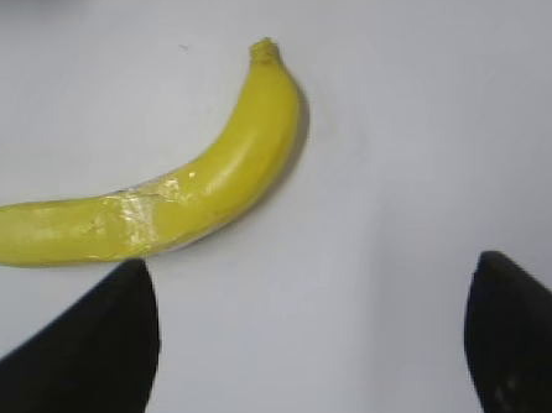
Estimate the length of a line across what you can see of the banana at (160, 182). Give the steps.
True size ≈ 15.6 cm
Opposite edges: (22, 267), (303, 96)
Size in the image = √((303 - 22)² + (267 - 96)²) = 329 px
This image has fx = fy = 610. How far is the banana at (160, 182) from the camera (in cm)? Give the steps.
Depth = focal length × true size / size in the image = 610 × 15.6 / 329 = 28.9 cm
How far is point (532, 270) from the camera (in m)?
0.30
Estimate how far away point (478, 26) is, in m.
0.30
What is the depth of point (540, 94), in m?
0.30
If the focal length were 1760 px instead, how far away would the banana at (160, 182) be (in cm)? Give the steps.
Depth = focal length × true size / size in the image = 1760 × 15.6 / 329 = 83.5 cm
